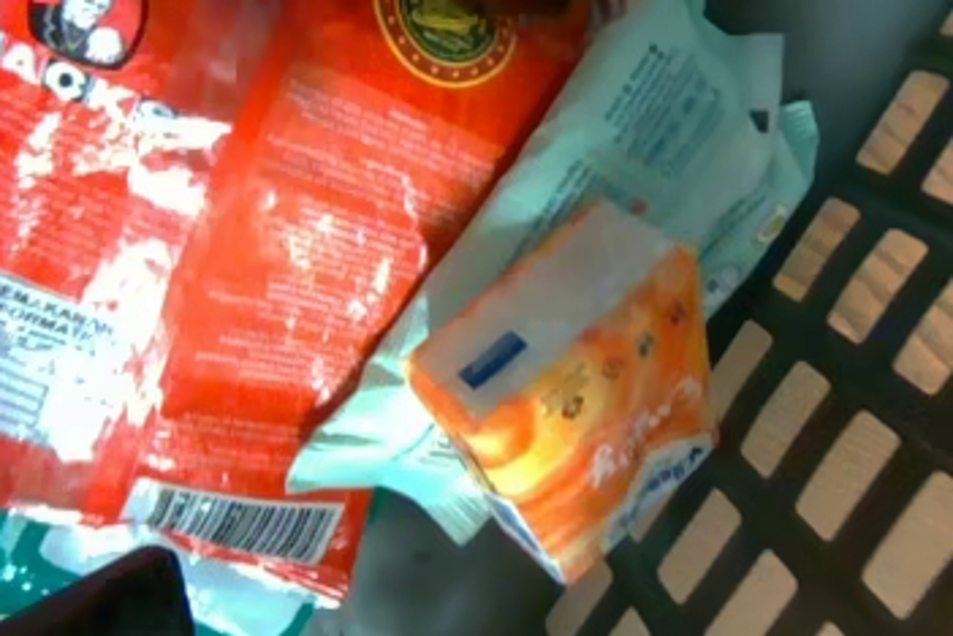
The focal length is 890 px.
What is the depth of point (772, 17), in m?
0.214
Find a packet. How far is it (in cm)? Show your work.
Pixel: (563, 376)
Endpoints: (482, 476), (700, 288)
Size in the image = sqrt((700 - 482)^2 + (476 - 288)^2) = 288 px
Physical size: about 5.1 cm
Distance = focal length * physical size / size in the image = 890 * 5.1 / 288 = 15.8 cm
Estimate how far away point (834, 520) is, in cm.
17.9
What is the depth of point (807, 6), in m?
0.216
